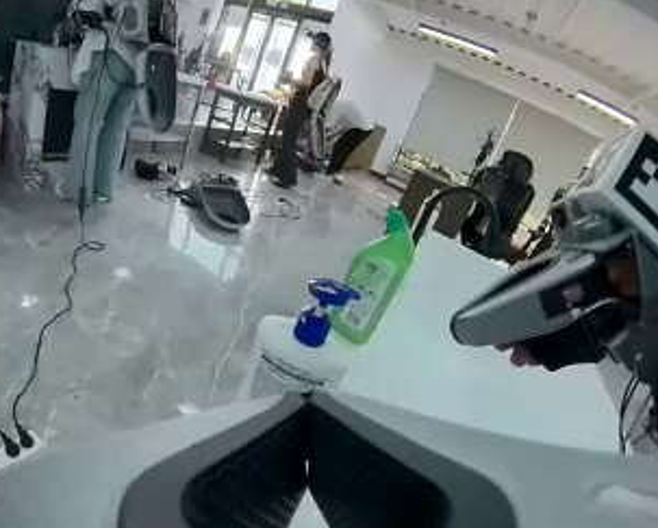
depth from camera for the point at (250, 335)
Use a full sentence.
Answer: The depth of the point at (250, 335) is 132 centimetres.
How do the point at (400, 53) and the point at (580, 18) compare, which is closer to the camera? Use a full sentence.
Answer: Between the point at (580, 18) and the point at (400, 53), the nearer to the camera turns out to be the point at (580, 18).
hey which is further back, the point at (77, 227) or the point at (376, 218)
Use a full sentence.
Answer: Ranking the point at (77, 227) and the point at (376, 218) by depth, the farther comes out as the point at (376, 218).
What is the distance between the camera and the point at (168, 324)? Use a full sentence.
Answer: The camera sees the point at (168, 324) at a depth of 117 centimetres.
